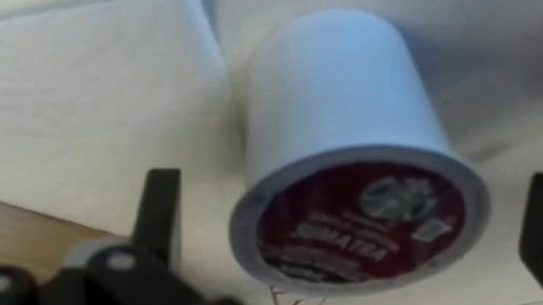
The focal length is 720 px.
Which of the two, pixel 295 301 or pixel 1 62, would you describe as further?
pixel 295 301

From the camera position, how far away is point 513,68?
0.173 m

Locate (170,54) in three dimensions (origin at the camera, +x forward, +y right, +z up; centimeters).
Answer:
(16.0, -2.3, 2.2)

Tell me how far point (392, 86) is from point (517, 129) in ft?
0.217

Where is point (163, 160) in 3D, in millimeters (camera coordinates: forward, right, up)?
(188, -28, -2)

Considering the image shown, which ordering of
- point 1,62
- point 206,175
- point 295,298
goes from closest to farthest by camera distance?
point 1,62 < point 206,175 < point 295,298

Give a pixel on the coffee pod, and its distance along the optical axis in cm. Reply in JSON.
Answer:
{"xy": [341, 89], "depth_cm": 13.5}

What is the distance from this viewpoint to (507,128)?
7.50 inches

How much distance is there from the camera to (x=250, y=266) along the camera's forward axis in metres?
0.147

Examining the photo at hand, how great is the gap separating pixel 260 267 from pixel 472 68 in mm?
69

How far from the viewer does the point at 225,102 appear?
0.173 metres

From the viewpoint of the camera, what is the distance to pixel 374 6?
0.510 feet

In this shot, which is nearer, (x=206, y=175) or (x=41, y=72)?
(x=41, y=72)

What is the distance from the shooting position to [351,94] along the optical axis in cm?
13.4

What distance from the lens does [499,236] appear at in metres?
0.230

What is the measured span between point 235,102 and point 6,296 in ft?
0.271

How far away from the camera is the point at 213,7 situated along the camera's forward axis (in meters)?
0.152

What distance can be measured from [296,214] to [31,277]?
1.94 inches
